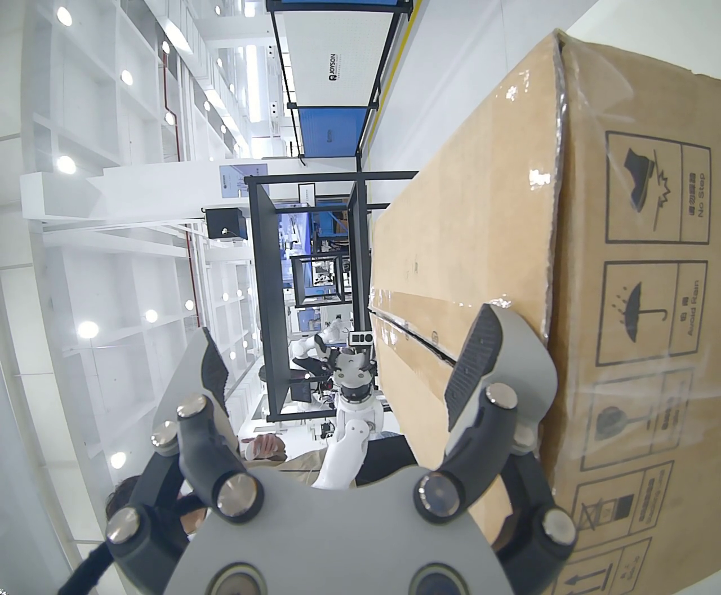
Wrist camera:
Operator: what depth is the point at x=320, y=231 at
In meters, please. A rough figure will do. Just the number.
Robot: 3.7
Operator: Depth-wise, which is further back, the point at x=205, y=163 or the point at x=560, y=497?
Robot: point at x=205, y=163
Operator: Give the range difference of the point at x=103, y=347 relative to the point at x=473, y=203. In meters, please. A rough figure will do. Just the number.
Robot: 2.9
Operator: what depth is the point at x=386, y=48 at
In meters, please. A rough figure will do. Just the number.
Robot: 2.5
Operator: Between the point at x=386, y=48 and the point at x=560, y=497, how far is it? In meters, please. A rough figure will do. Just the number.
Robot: 3.5
